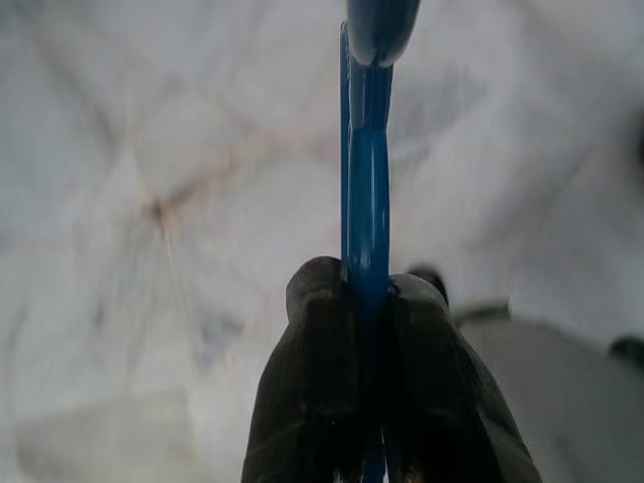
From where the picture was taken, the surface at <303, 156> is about 27.3 inches away.
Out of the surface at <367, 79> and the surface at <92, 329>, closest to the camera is the surface at <367, 79>.
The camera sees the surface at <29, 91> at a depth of 33.8 inches.
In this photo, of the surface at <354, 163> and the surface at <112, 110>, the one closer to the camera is the surface at <354, 163>.
